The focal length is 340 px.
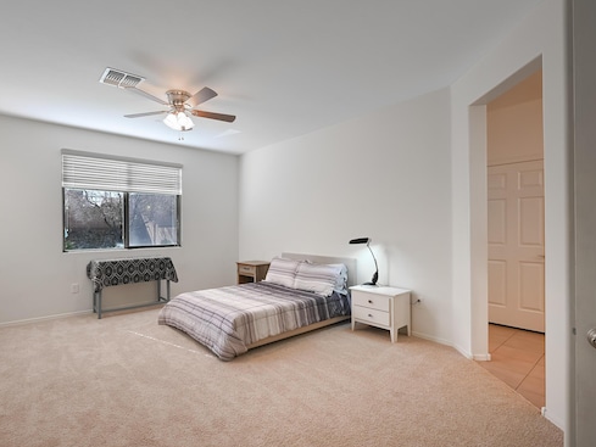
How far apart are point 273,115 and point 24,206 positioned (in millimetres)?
3360

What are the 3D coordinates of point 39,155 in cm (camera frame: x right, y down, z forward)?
(-337, -89, 409)

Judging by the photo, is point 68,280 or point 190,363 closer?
point 190,363

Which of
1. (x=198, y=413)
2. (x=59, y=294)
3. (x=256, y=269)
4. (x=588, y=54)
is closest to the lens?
(x=588, y=54)

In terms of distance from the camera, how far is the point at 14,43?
234 centimetres

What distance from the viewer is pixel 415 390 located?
103 inches

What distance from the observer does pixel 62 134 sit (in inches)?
168

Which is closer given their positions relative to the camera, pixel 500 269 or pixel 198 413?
pixel 198 413

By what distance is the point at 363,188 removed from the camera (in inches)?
174

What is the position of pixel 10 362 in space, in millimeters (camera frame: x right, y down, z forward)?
(-2613, 1262, 2794)

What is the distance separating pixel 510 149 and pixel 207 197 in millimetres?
4434

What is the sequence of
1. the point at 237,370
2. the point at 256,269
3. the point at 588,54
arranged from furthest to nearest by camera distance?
the point at 256,269
the point at 237,370
the point at 588,54

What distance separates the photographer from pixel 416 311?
3897mm

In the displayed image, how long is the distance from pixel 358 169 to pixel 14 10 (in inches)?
143

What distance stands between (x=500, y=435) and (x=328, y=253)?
297cm

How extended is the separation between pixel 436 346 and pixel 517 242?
1.76 meters

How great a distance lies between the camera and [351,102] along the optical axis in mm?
3944

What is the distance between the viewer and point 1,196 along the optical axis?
3790mm

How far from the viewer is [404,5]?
225 centimetres

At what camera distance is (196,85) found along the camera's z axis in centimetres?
320

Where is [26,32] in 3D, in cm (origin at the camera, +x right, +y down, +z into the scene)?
(-193, -136, 222)

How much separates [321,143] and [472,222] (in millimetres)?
2375

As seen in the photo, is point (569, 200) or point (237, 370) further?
point (237, 370)
